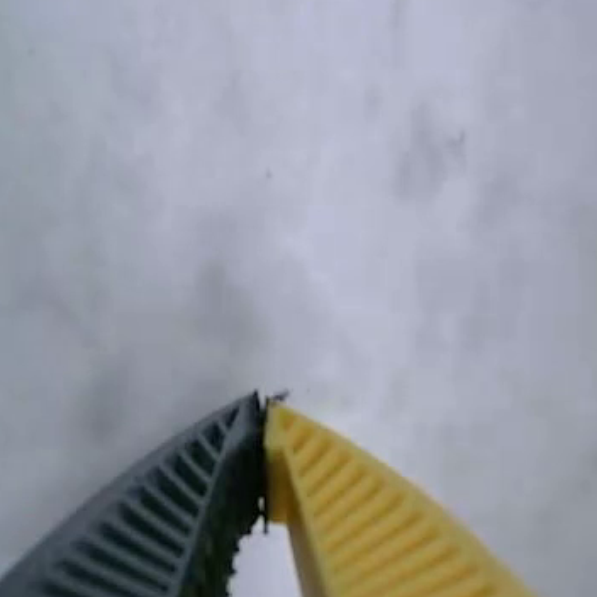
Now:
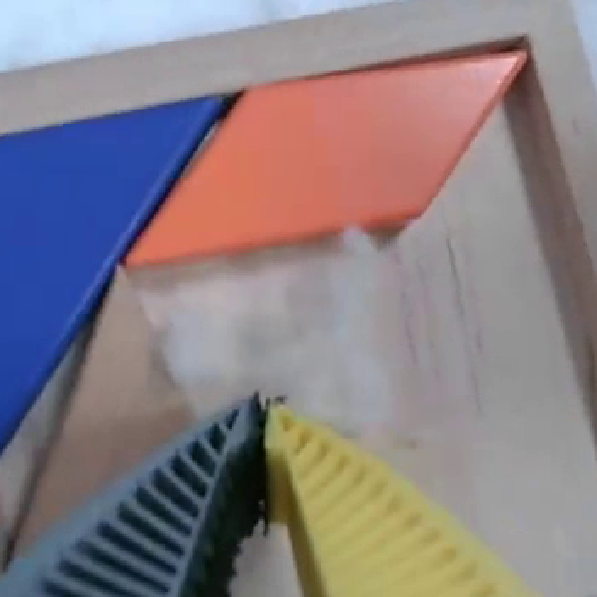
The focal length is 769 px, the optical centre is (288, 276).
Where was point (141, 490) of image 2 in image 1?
on the gripper
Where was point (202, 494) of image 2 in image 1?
on the gripper
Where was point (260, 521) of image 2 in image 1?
moved
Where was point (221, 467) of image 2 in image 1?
on the gripper
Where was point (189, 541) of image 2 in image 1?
on the gripper
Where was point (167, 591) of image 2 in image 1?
on the gripper
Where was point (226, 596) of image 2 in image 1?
on the gripper
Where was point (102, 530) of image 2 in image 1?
on the gripper
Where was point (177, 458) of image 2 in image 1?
on the gripper
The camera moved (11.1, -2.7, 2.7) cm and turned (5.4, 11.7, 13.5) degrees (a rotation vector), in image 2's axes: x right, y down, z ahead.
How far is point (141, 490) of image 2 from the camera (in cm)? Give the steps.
In image 1: it moves with the camera, so can't triangulate
Depth by eye: about 10.3 cm
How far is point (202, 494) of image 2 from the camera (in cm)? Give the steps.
In image 1: it moves with the camera, so can't triangulate
Depth by eye: about 10.6 cm
